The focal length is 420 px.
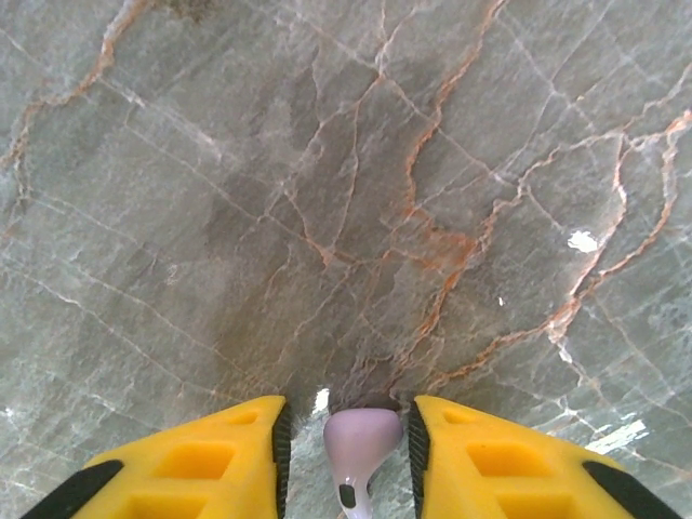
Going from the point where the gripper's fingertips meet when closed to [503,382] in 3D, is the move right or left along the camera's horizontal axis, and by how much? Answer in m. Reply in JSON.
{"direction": "right", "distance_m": 0.032}

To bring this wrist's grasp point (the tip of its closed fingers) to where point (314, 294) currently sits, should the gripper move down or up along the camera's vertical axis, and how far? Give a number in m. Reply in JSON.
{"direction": "up", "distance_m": 0.027}

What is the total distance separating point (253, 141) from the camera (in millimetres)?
76

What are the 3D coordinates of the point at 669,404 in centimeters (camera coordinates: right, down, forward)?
(6.8, 3.2, 9.0)

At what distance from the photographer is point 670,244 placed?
0.079 meters

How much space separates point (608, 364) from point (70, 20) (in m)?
0.120

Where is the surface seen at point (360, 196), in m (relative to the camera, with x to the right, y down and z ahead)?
(0.002, -0.011, 0.079)

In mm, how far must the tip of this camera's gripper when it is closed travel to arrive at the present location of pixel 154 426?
45

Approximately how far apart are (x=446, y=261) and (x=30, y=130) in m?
0.081

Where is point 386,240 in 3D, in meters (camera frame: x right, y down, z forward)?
(0.007, -0.003, 0.081)

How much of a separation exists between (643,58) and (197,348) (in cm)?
9.9

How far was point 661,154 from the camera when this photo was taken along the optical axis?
0.245 feet

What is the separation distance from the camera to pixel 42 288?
0.086 m

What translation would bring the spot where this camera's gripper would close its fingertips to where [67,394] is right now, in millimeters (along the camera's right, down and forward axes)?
(-64, -4, 0)

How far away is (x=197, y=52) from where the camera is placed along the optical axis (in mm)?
72

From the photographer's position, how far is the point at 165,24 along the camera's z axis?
0.234 ft

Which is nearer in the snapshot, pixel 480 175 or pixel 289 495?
pixel 480 175

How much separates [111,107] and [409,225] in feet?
0.191

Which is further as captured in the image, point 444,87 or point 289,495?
point 289,495

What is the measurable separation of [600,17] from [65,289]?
0.111 metres

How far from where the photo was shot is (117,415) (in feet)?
0.312

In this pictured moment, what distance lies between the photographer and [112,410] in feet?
0.311

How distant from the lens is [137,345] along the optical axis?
90 millimetres

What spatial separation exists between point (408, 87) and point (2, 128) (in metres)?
0.074
